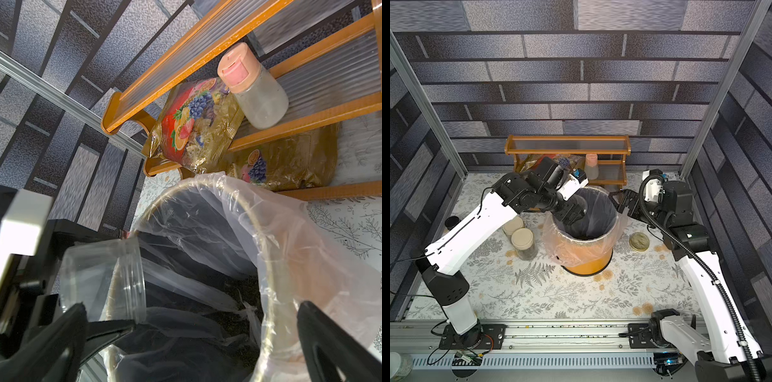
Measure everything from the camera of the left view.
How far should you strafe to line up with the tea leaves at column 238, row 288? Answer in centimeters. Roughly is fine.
About 9 centimeters to the right.

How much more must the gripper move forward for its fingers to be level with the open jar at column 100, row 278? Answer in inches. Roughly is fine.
2 inches from the fingertips.

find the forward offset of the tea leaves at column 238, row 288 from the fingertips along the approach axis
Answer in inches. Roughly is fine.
The tea leaves at column 238, row 288 is 9 inches ahead.

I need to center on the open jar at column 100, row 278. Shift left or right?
Left!

